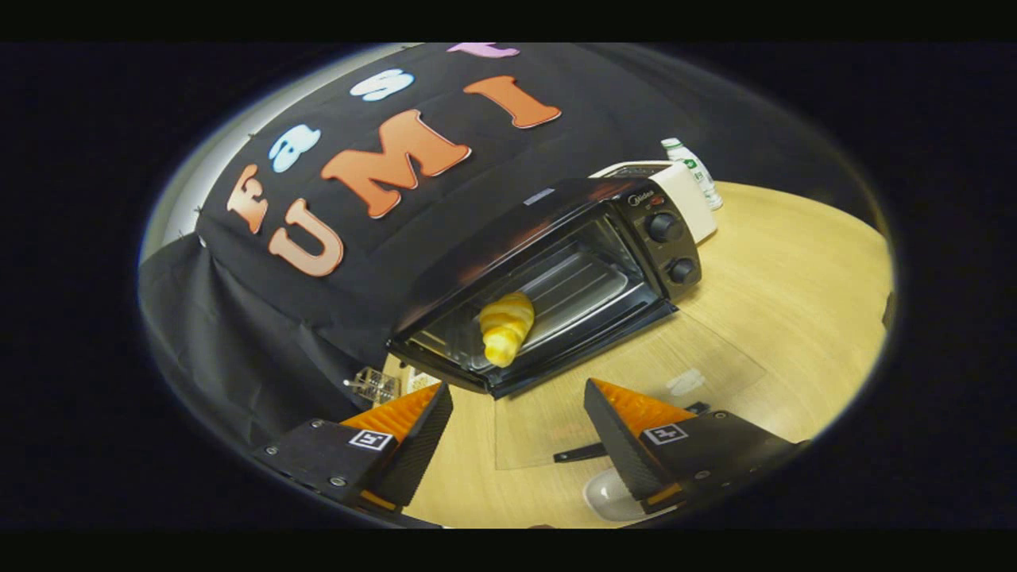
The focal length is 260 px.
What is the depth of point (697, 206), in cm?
29.1
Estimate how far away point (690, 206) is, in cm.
29.0
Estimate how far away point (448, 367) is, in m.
0.322
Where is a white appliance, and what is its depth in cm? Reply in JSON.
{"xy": [689, 199], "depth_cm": 28.4}
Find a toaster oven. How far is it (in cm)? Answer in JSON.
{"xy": [555, 279], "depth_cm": 40.1}
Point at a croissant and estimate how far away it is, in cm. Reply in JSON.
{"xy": [506, 326], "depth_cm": 32.8}
